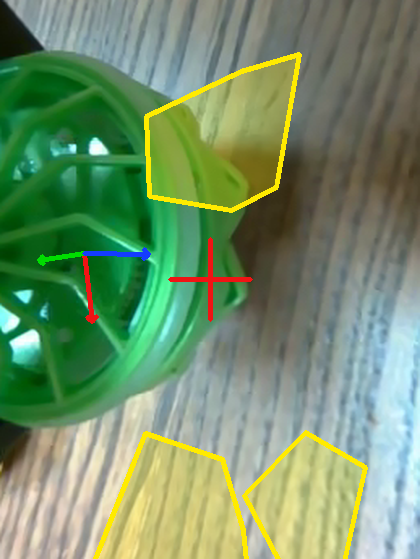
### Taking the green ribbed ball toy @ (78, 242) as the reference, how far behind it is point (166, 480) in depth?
5 cm.

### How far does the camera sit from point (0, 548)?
15 cm.

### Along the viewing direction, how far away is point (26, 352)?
8 cm.

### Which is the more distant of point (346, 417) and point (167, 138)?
Point (346, 417).

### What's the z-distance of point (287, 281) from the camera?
11 cm.

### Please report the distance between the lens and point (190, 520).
12 cm.

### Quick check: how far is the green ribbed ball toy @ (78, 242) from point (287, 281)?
5 cm.

